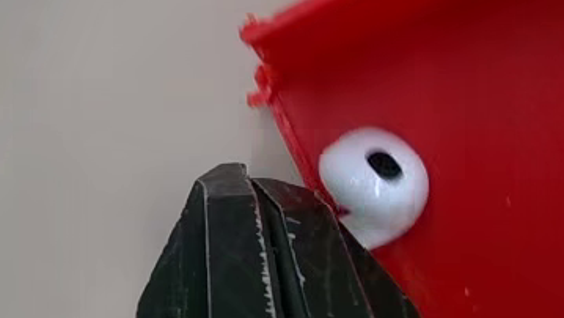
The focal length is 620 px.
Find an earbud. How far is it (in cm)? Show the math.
Location: (373, 181)
Opposite edges: (352, 131), (403, 234)
Apparent span = √((403 − 352)² + (234 − 131)²) = 115 px
Real span ≈ 1.8 cm
Distance = focal length × real span ÷ apparent span = 620 × 1.8 ÷ 115 = 9.7 cm
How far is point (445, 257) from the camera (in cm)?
10.4
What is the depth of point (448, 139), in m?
0.10
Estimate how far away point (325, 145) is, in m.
0.10
